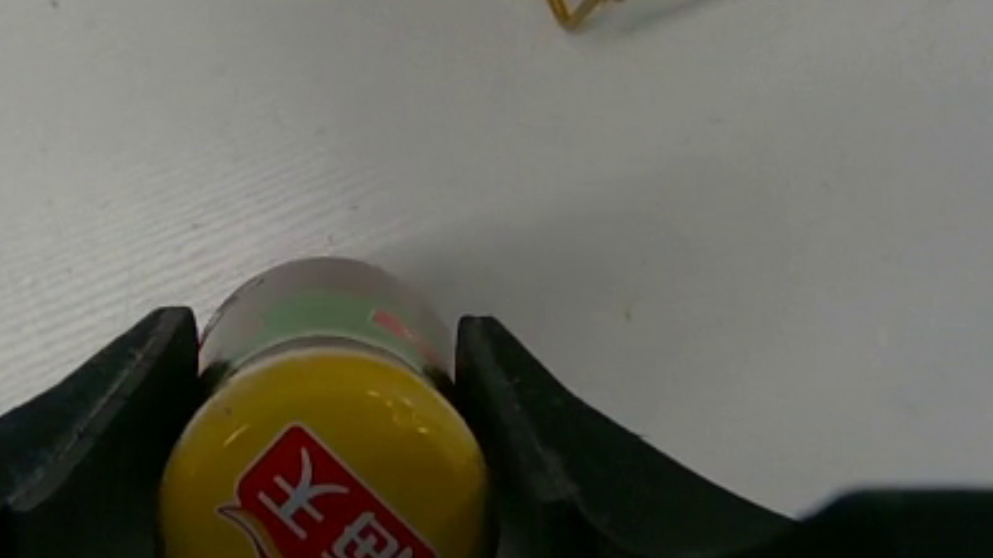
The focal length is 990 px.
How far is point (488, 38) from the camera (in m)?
0.307
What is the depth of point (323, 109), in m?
0.305
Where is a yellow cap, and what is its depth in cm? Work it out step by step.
Position in the image: (328, 506)
Edges: (162, 543), (489, 502)
Span in pixels = √((489 - 162)² + (543 - 502)²) = 330 px
Actual span ≈ 3.2 cm
Depth = focal length · actual span / span in pixels = 990 · 3.2 / 330 = 9.6 cm
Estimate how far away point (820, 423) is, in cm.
30.2
